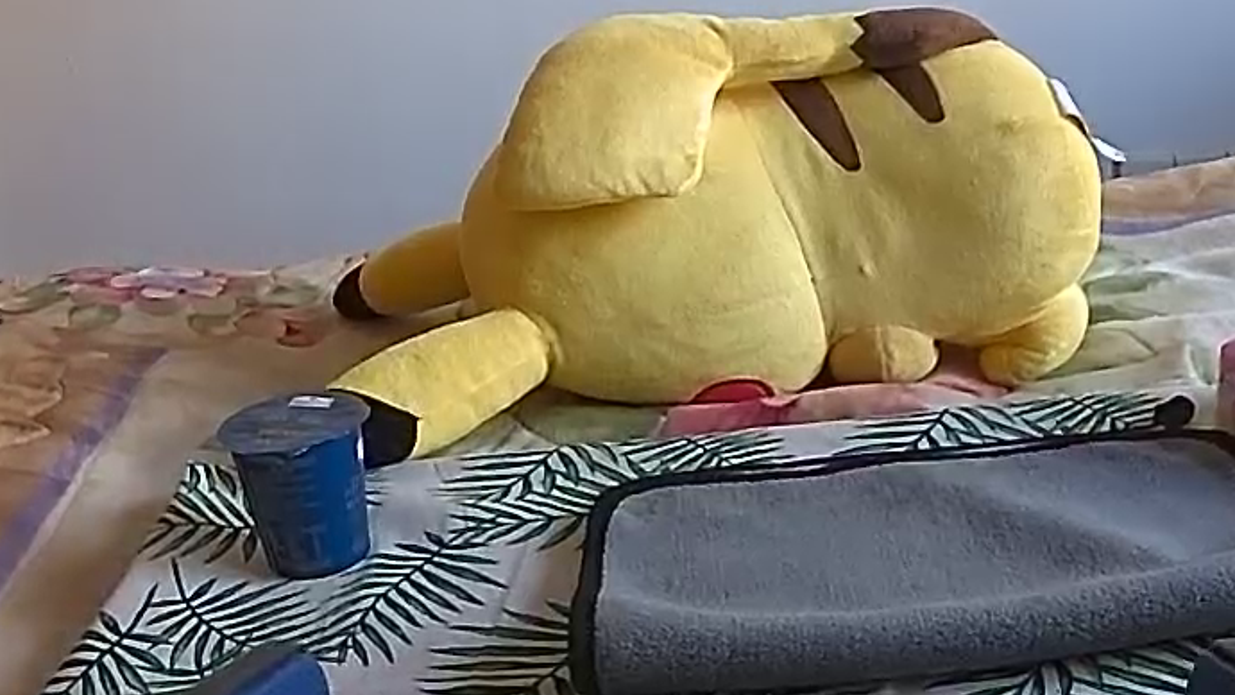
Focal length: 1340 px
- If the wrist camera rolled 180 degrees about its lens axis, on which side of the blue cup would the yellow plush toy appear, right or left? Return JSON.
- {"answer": "left"}
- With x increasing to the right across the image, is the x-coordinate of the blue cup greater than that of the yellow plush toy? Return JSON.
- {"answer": "no"}
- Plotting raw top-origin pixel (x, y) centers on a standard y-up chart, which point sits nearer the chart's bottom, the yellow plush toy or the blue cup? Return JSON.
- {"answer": "the yellow plush toy"}
